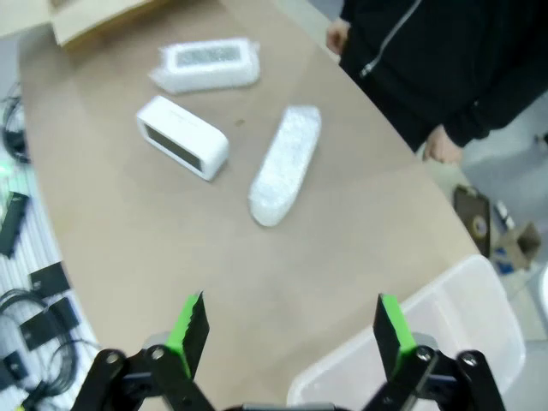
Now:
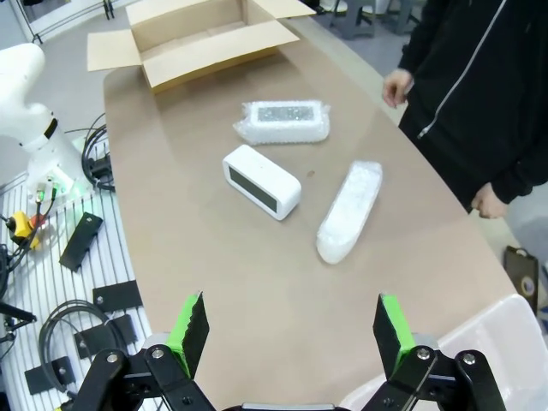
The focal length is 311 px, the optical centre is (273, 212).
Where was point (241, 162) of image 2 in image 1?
[157, 118]
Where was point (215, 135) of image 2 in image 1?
[132, 88]
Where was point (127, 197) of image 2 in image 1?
[46, 170]
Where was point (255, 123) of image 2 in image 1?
[173, 70]
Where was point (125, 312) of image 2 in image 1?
[62, 296]
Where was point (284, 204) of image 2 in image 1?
[210, 162]
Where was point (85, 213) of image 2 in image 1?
[11, 193]
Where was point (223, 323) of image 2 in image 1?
[156, 302]
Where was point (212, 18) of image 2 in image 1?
out of view
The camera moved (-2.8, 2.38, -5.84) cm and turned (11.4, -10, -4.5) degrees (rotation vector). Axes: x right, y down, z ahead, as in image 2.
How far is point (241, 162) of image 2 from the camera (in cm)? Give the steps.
Match in image 1: (157, 118)
Lens distortion: too large to triangulate
Depth by eye ≈ 49.7 cm
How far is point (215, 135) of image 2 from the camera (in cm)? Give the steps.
Match in image 1: (132, 88)
Lens distortion: too large to triangulate
Depth by eye ≈ 62.1 cm
